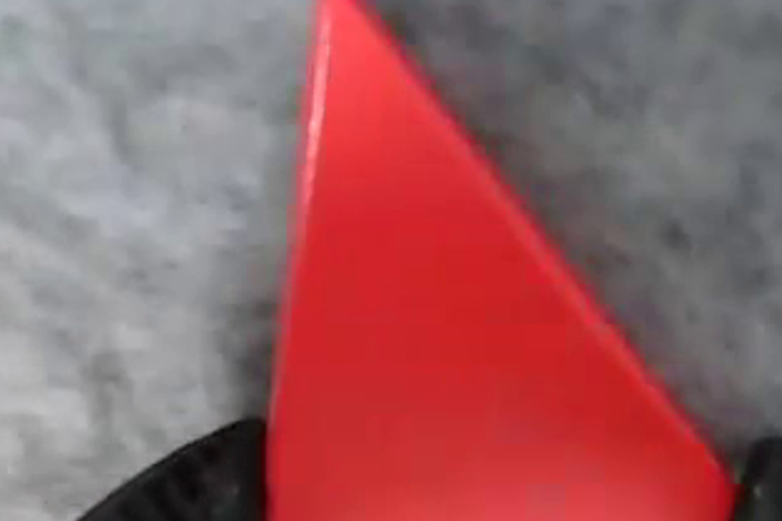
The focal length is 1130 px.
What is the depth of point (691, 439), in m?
0.109
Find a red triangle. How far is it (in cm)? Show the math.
Location: (484, 472)
Endpoints: (276, 385), (692, 429)
Size in pixels = √((692 - 276)² + (429 - 385)²) = 418 px
Physical size ≈ 4.0 cm
Depth = focal length × physical size / size in pixels = 1130 × 4.0 / 418 = 10.8 cm
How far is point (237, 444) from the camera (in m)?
0.111
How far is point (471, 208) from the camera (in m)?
0.096
